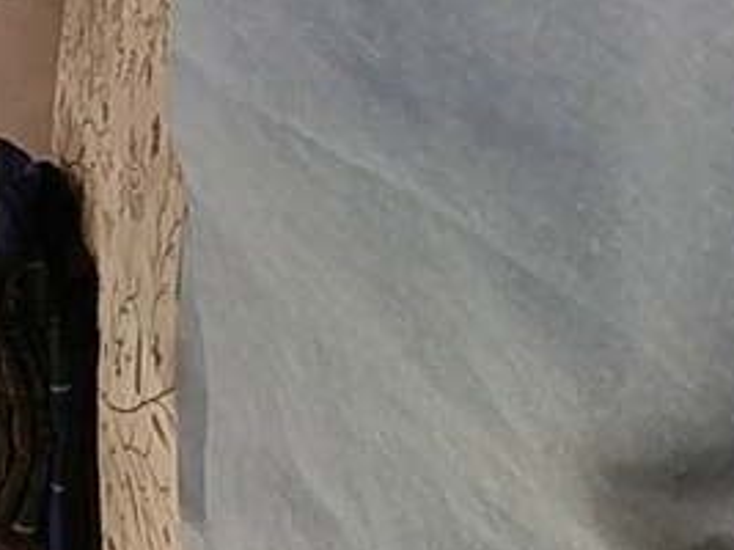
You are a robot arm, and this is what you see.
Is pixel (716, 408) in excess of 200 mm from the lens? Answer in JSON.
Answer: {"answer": false}
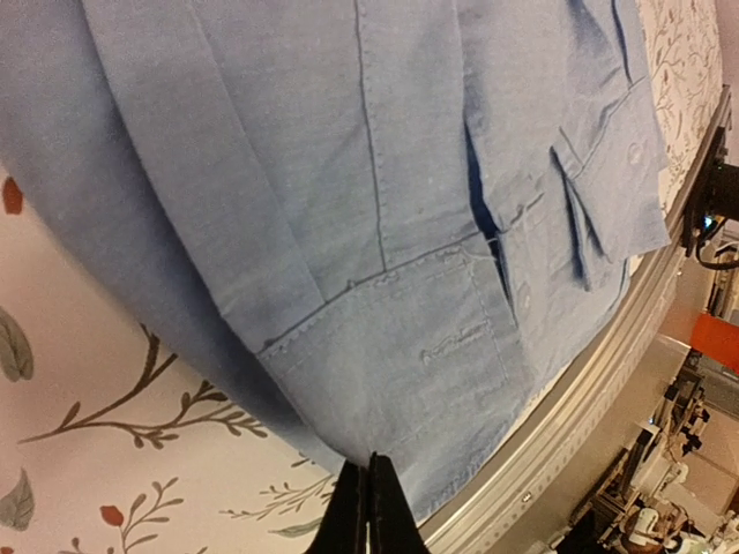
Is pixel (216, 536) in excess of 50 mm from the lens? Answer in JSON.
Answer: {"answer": true}
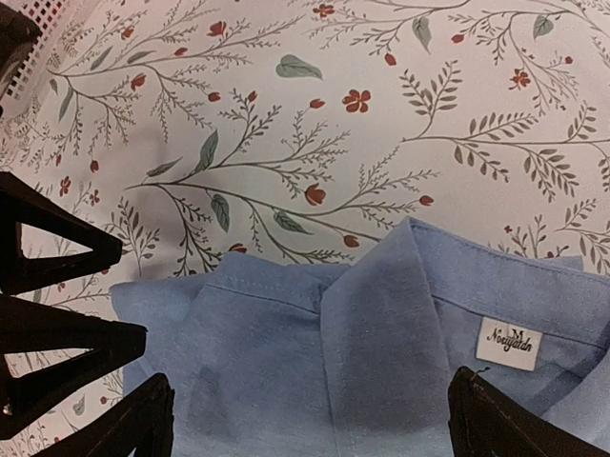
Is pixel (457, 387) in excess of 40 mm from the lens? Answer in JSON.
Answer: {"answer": true}
